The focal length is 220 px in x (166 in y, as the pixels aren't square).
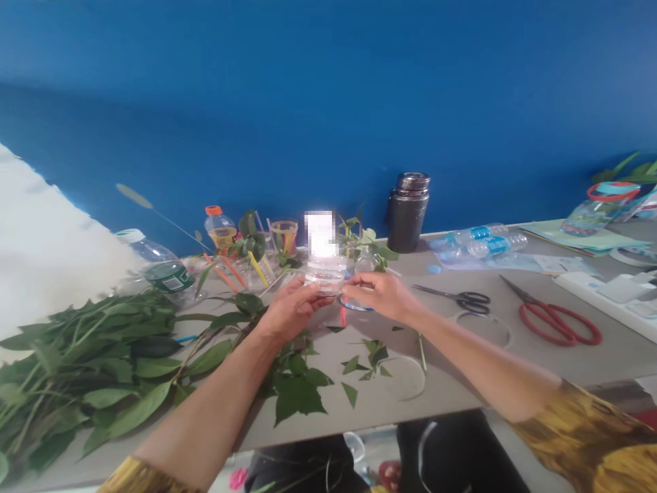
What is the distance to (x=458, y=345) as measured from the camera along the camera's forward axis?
264mm

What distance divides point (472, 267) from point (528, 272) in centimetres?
12.0

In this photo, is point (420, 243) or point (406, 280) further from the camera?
point (420, 243)

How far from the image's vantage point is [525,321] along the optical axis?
1.207 feet

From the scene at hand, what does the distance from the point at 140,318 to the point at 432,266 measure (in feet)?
2.01

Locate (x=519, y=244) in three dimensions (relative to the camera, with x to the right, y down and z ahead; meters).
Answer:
(0.485, -0.009, 0.524)

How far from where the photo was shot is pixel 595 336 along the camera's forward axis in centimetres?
33.7

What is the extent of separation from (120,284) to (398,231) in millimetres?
657

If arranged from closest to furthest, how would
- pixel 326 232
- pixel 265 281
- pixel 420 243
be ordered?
pixel 265 281 → pixel 326 232 → pixel 420 243

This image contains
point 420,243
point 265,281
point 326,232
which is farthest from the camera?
point 420,243

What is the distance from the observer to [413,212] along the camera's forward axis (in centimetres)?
49.6

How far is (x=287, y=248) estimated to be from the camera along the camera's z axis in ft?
1.86

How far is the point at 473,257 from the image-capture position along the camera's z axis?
545 mm

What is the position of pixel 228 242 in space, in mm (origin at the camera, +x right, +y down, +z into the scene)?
(-242, -13, 535)

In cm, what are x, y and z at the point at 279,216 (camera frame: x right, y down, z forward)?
(-11.7, -9.7, 53.0)

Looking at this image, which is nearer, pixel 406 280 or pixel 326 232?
pixel 406 280

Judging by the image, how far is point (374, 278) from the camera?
1.076ft

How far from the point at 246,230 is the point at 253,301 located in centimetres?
19.5

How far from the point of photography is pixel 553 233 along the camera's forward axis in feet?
2.02

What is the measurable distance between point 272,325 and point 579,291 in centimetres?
57.5

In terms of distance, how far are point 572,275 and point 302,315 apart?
1.842 feet

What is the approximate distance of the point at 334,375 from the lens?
1.047 ft
